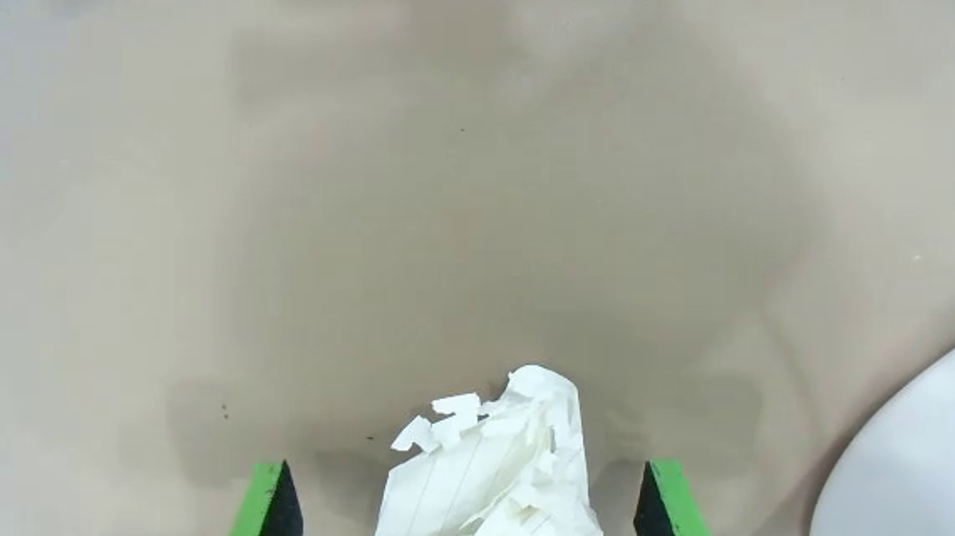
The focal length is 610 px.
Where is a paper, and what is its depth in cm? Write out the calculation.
Location: (486, 518)
Opposite edges: (384, 492), (601, 535)
Apparent size = √((601 − 384)² + (535 − 492)²) = 221 px
Physical size ≈ 5.3 cm
Depth = focal length × physical size ÷ apparent size = 610 × 5.3 ÷ 221 = 14.6 cm
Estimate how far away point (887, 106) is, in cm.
11.5
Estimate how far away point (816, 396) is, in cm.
14.7
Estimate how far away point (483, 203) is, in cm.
12.0
